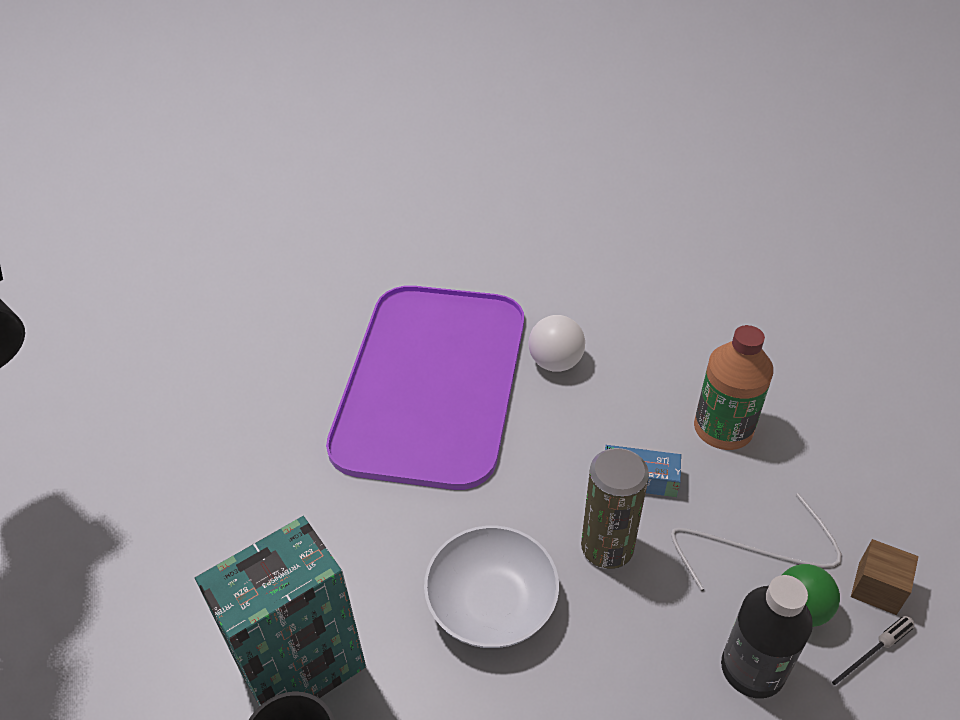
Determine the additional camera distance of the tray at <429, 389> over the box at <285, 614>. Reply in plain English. Something like 14.4 in.
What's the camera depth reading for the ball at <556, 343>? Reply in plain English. Roughly 40.7 in.
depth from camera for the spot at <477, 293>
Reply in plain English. I'd estimate 45.7 in.
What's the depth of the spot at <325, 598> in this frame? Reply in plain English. It's roughly 28.2 in from the lens.
